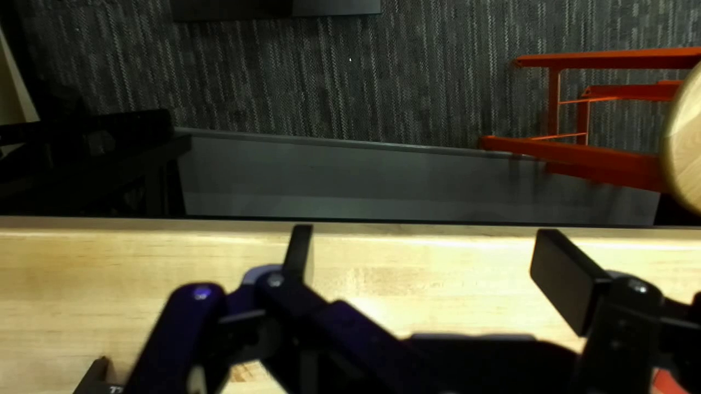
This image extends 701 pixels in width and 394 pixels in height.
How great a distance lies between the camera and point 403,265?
0.348 m

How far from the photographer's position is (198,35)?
1190mm

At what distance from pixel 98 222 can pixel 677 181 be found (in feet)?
3.041

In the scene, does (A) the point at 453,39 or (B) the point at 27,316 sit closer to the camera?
(B) the point at 27,316

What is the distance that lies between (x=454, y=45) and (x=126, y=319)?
1256 mm

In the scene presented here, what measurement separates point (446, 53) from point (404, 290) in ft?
3.710

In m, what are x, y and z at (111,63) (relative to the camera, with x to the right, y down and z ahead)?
(-0.707, -0.395, 1.187)

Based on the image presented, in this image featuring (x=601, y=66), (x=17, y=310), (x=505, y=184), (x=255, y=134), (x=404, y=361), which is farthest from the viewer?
(x=505, y=184)

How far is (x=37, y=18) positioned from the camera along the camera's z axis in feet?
3.748

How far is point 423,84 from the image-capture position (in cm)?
132.1

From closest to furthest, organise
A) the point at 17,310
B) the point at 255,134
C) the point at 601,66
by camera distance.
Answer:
1. the point at 17,310
2. the point at 601,66
3. the point at 255,134

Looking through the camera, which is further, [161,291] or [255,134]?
[255,134]

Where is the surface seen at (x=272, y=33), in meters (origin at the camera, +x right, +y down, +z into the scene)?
(-0.237, -0.496, 1.212)

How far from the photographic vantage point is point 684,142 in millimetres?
739

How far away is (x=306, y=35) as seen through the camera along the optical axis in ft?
4.023

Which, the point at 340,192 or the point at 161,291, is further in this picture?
the point at 340,192

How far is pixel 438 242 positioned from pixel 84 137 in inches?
34.41

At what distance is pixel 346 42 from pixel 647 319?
49.79 inches

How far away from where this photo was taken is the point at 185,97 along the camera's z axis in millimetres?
1229

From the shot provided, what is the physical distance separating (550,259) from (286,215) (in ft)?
4.124

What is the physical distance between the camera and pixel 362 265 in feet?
1.123

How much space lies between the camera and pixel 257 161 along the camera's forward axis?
130.6 centimetres

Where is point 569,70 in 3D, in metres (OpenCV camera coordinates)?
(0.740, -0.428, 1.359)
